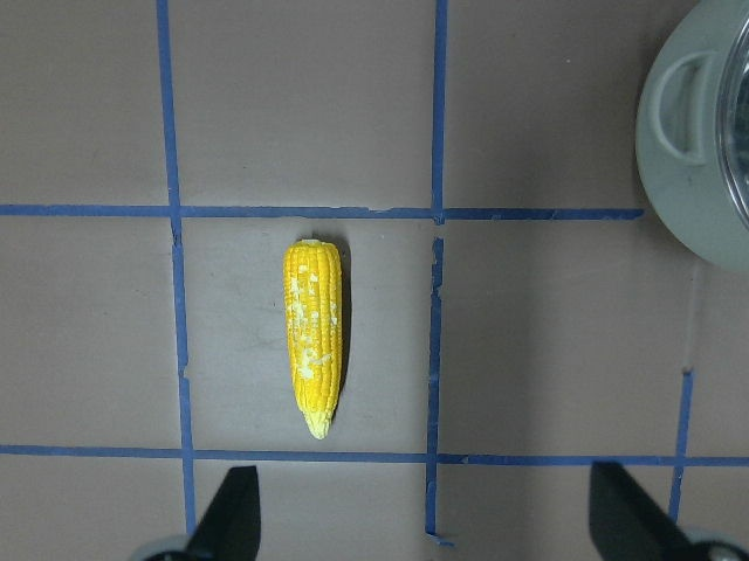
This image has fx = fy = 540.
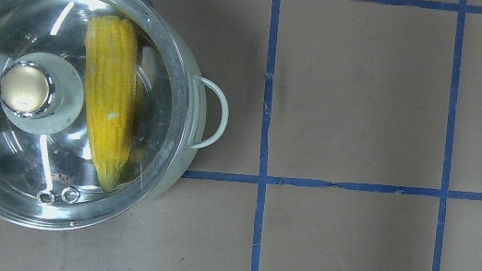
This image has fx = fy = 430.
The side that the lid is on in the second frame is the left.
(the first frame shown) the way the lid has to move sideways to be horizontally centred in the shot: left.
